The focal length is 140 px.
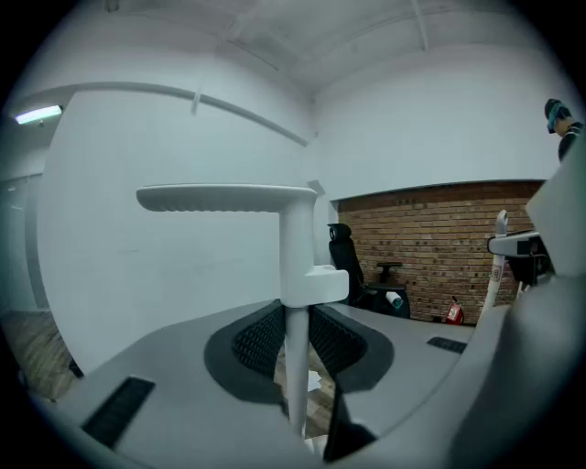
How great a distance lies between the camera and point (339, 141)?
1398mm

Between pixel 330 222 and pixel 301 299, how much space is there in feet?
5.084

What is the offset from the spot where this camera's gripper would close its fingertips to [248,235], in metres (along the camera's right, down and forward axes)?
(-0.346, -0.033, 0.895)

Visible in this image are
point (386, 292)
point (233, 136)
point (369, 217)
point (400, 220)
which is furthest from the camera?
point (369, 217)

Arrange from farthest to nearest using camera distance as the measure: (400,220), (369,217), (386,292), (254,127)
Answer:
(369,217) > (400,220) > (254,127) > (386,292)

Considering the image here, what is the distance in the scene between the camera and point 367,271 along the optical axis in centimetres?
143.3

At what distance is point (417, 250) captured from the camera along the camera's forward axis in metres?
1.067

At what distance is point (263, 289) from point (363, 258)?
3.713ft

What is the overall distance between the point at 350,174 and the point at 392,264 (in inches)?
39.50

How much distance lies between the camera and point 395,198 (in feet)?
3.919

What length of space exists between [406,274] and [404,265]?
0.097 meters

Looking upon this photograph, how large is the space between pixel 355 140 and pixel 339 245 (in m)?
1.168

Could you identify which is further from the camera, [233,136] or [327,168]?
[327,168]

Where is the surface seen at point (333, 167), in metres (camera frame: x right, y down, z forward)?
(0.462, -0.765, 1.478)

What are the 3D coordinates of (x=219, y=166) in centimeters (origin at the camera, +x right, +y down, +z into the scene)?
(-51.5, -46.4, 83.6)

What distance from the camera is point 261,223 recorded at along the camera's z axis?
1087 mm

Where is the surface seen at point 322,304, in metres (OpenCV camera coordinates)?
(0.021, 0.051, 0.092)

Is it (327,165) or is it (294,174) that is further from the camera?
(327,165)

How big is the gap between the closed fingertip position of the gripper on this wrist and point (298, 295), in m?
0.024

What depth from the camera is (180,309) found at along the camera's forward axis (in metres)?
0.642

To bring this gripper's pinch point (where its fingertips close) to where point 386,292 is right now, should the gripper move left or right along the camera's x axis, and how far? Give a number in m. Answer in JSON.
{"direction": "right", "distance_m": 0.600}

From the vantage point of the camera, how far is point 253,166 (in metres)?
1.028

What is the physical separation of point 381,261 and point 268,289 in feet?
3.879

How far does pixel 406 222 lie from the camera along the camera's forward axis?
1.131 metres

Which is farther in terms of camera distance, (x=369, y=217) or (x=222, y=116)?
(x=369, y=217)

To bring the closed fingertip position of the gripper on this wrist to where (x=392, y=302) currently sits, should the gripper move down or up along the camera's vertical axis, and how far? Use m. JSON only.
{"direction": "down", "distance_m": 0.484}

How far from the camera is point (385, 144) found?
3.497 feet
